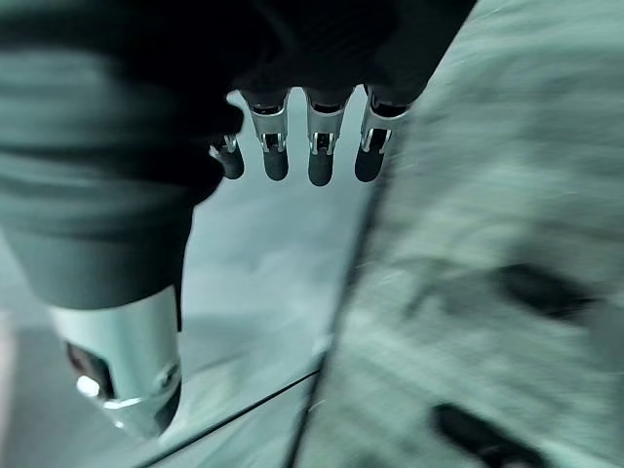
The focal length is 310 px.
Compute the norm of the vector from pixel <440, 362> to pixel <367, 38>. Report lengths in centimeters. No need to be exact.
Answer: 70
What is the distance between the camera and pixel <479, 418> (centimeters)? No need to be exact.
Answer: 60
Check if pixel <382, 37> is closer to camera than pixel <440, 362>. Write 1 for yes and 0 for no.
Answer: 1
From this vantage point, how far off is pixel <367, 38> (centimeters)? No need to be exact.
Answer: 7
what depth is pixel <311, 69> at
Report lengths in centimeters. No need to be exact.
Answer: 8
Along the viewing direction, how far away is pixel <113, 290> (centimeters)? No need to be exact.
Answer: 7
